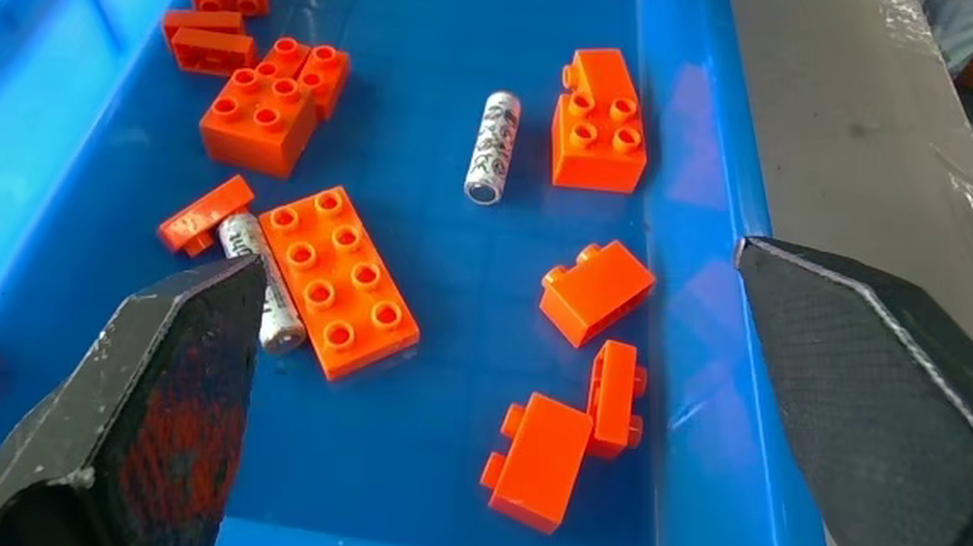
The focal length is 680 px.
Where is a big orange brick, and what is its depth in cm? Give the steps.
Location: (337, 278)
Endpoints: (293, 299), (381, 261)
Size in the image = √((381 − 293)² + (299 − 261)²) = 96 px
Real size ≈ 2.9 cm
Depth = focal length × real size / size in the image = 680 × 2.9 / 96 = 20.5 cm
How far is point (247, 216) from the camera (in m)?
0.21
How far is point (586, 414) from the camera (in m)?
0.19
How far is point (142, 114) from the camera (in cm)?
25.0
